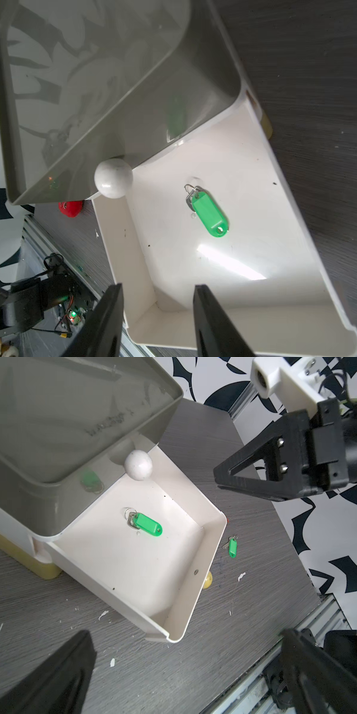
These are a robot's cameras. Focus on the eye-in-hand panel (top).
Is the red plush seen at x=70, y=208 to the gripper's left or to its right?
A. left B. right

A.

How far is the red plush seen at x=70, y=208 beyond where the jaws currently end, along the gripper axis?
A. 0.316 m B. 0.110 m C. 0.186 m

A.

